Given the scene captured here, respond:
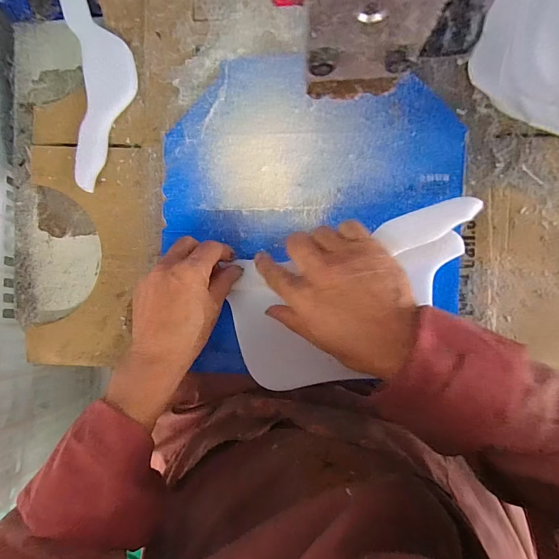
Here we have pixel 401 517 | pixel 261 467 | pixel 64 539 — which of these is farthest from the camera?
pixel 261 467

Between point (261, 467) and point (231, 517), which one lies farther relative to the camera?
point (261, 467)

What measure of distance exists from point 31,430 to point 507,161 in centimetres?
62.6

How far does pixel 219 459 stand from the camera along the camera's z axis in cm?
38.2

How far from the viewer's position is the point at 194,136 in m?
0.388

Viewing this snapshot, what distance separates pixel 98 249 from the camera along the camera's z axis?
0.396 meters

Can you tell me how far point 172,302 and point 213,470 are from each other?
195mm

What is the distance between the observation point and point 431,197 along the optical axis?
382mm

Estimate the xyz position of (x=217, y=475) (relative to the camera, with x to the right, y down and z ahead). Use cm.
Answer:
(-6.5, 19.9, 36.4)

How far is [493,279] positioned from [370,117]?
0.198m

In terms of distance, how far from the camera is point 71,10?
0.382 metres

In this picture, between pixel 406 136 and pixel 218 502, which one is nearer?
pixel 218 502

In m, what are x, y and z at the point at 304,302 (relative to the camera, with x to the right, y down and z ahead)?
(0.017, 0.018, 0.290)

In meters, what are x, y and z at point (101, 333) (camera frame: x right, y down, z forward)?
(-0.196, 0.059, 0.384)

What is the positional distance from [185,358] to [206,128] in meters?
0.243

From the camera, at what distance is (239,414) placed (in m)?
0.428

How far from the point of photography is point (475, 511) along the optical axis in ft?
1.210

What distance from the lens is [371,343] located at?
0.274 m

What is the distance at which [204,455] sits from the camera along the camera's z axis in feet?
1.265

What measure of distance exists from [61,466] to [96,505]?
0.040 m

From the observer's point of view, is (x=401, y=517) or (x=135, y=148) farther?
(x=135, y=148)

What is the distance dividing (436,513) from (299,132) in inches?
14.57

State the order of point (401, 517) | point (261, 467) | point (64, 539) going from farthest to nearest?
point (261, 467), point (401, 517), point (64, 539)
